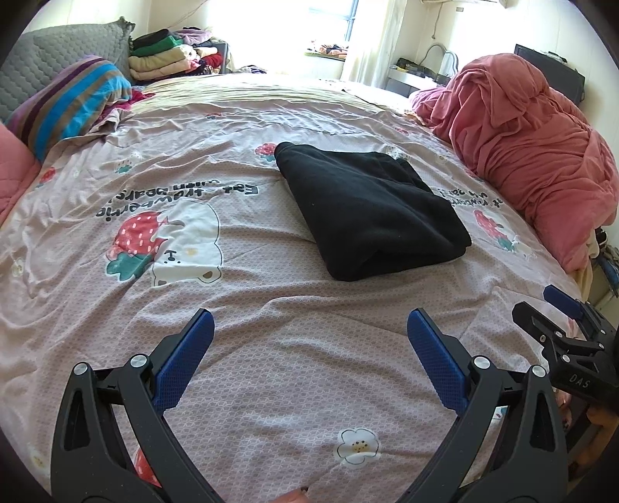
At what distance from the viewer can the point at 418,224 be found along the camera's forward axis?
22.8cm

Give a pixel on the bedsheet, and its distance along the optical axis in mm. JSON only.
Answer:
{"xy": [271, 371], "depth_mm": 157}

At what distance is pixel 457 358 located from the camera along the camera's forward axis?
0.067 meters

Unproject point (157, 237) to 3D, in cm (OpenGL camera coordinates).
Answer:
(-17.2, 1.0, -23.2)

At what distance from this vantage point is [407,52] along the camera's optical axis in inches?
86.16

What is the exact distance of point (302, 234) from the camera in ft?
0.899

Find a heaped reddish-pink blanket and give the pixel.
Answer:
(534, 154)

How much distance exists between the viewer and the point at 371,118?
62.6 cm

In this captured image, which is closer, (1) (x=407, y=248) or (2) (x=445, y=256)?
(1) (x=407, y=248)

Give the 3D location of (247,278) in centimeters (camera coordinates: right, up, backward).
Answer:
(-5.8, -2.9, -21.7)

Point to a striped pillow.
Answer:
(65,100)

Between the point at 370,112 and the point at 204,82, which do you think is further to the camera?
the point at 204,82

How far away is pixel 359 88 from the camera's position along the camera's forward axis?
4.353ft

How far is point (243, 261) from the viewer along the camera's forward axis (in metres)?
0.233

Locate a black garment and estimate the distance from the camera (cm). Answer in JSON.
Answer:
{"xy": [367, 209], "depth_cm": 22.5}

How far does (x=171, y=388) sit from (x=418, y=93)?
141.5 centimetres

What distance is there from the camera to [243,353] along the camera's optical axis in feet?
0.534

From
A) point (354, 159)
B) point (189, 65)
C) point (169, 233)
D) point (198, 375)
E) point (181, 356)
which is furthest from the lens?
point (189, 65)

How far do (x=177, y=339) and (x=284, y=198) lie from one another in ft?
0.885

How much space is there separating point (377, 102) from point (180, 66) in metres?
1.384

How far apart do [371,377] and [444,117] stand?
929mm
